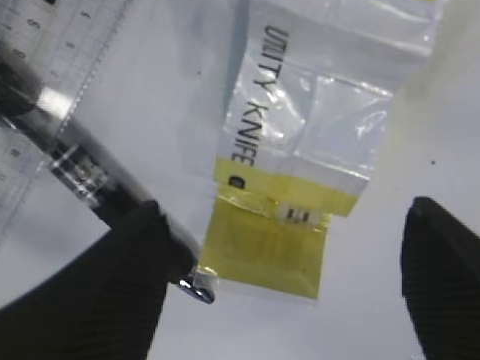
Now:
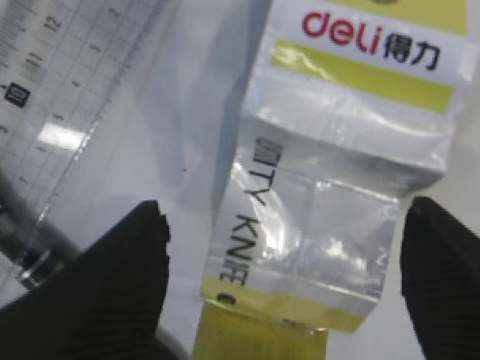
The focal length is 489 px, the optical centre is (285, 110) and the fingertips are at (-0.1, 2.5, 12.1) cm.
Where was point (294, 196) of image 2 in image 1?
[298, 88]
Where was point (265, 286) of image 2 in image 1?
[271, 166]
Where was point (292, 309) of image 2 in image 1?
[295, 193]
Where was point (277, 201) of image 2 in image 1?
[283, 91]
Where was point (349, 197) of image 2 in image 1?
[347, 88]
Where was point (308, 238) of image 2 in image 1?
[310, 123]
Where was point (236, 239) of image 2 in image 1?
[246, 122]
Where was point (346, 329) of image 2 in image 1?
[342, 212]
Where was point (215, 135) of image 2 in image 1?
[227, 39]
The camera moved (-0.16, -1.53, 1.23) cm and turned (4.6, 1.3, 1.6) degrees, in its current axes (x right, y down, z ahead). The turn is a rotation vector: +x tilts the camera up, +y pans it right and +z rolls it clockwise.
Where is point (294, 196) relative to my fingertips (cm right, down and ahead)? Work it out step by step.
In image 1: (298, 88)
Lens distortion: small
Corrected for the turn = (298, 88) rotated by (-4.6, -1.3, -1.6) degrees = (287, 127)
Parallax in y = 127 − 196 = -69 px
Pixels from centre = 127 − 110 = 17 px
Depth = (focal length × move down − pixels from centre × move ahead) ÷ parallax = (489 × (-1.53) − 17 × 1.23) ÷ (-69) = (-748.17 − 20.91) ÷ (-69) = -769.08 ÷ (-69) = 11.1 cm
Right of the camera = (x − centre x) × depth ÷ focal length = (294 − 285) × 11.1 ÷ 489 = 0.2 cm
Down from the camera = (y − centre y) × depth ÷ focal length = (196 − 110) × 11.1 ÷ 489 = 2.0 cm
From the fingertips = (right, down, depth) − fingertips = (0.2, 2.0, 11.1) − (-0.1, 2.5, 12.1) = (0.3, -0.5, -1.0) cm
Between the fingers? yes
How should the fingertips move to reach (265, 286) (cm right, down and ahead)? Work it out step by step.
In image 1: (271, 166)
Lens distortion: small
Corrected for the turn = (271, 166) rotated by (-4.6, -1.3, -1.6) degrees = (262, 207)
Parallax in y = 207 − 286 = -79 px
Pixels from centre = 207 − 110 = 97 px
Depth = (focal length × move down − pixels from centre × move ahead) ÷ parallax = (489 × (-1.53) − 97 × 1.23) ÷ (-79) = (-748.17 − 119.31) ÷ (-79) = -867.48 ÷ (-79) = 11.0 cm
Right of the camera = (x − centre x) × depth ÷ focal length = (265 − 285) × 11.0 ÷ 489 = -0.4 cm
Down from the camera = (y − centre y) × depth ÷ focal length = (286 − 110) × 11.0 ÷ 489 = 4.0 cm
From the fingertips = (right, down, depth) − fingertips = (-0.4, 4.0, 11.0) − (-0.1, 2.5, 12.1) = (-0.3, 1.5, -1.1) cm
Between the fingers? yes
